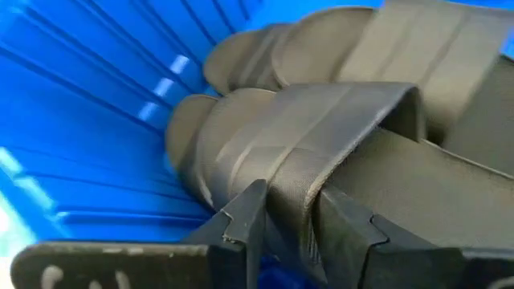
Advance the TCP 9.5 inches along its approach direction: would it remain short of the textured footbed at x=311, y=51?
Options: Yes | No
No
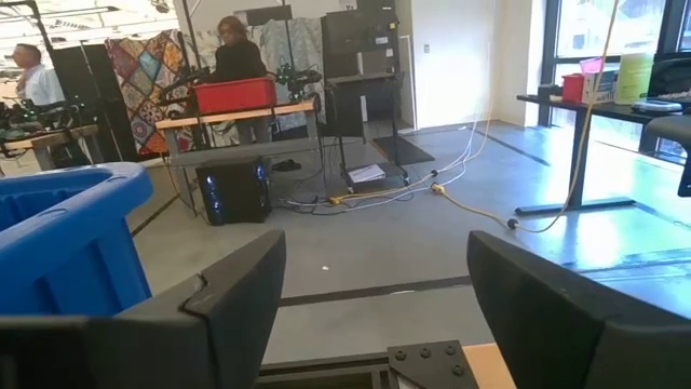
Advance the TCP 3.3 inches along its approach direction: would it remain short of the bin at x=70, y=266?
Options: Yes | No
No
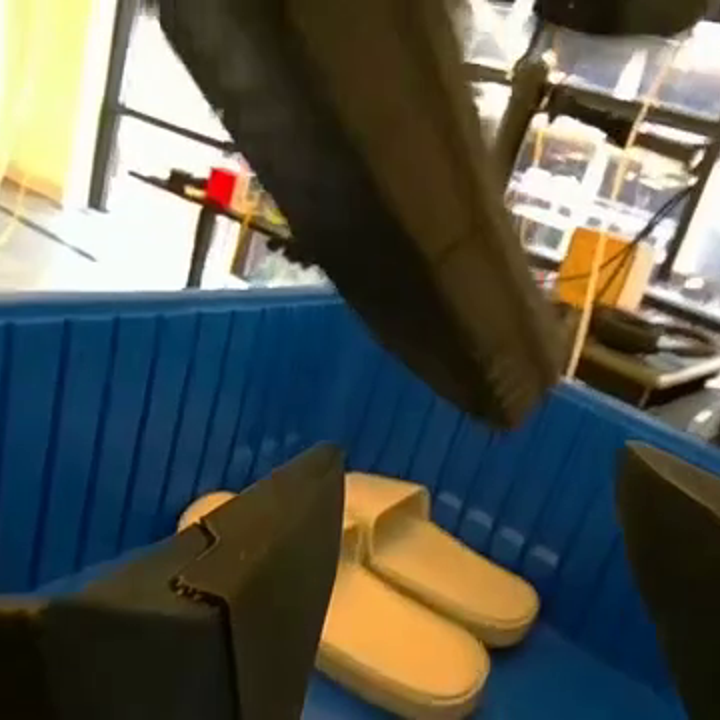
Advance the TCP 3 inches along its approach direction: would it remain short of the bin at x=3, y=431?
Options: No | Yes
Yes
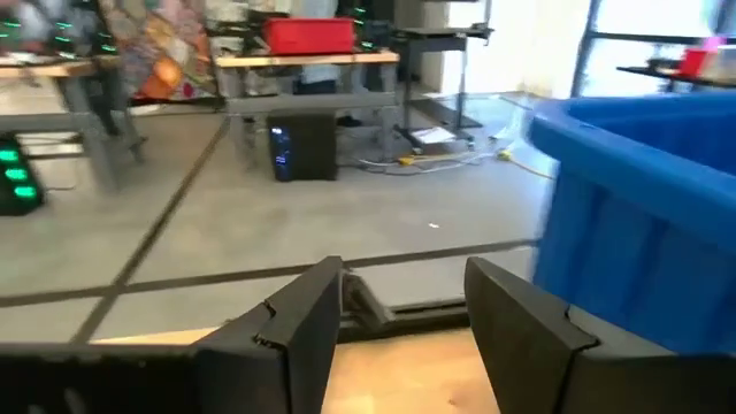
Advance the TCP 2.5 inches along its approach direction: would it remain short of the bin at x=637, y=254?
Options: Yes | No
No
